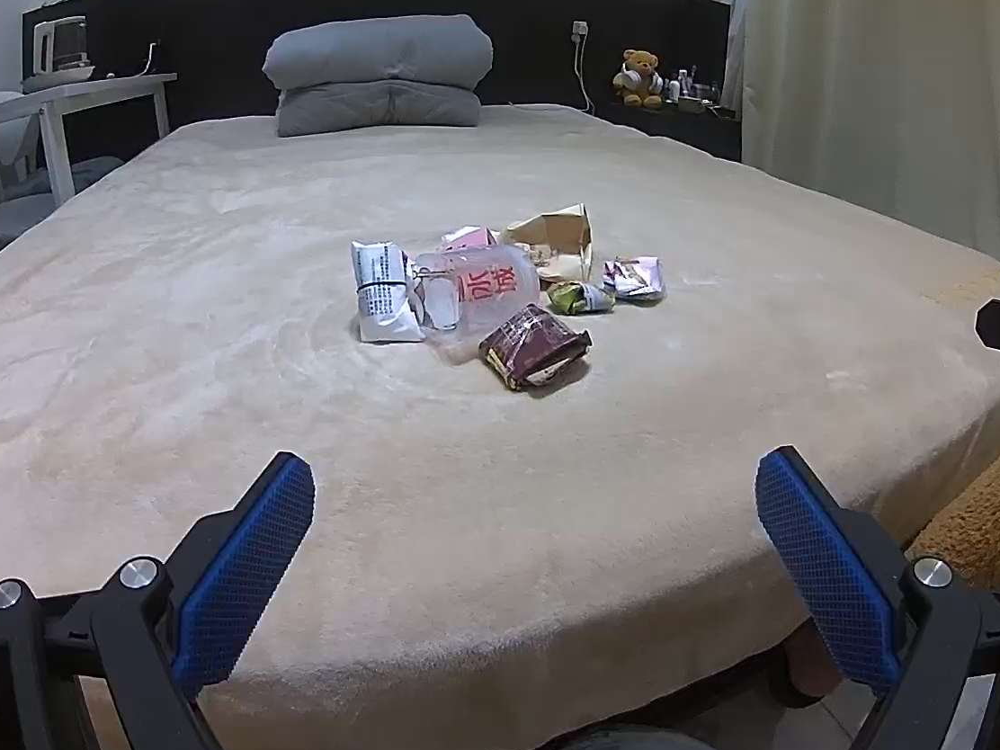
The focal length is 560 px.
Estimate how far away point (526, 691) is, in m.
0.236
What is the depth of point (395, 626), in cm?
21.3
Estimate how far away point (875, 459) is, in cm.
32.8
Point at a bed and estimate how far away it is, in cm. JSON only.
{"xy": [86, 335], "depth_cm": 33.8}
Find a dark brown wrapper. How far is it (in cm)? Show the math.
Position in the image: (533, 349)
Endpoints: (493, 372), (565, 324)
Size in pixels = √((565 - 493)² + (372 - 324)²) = 87 px
Physical size ≈ 5.5 cm
Distance = focal length × physical size / size in pixels = 560 × 5.5 / 87 = 35.4 cm
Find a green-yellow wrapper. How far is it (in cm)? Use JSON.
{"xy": [581, 297], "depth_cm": 43.0}
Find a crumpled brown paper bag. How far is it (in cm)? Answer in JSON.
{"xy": [558, 241], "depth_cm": 51.1}
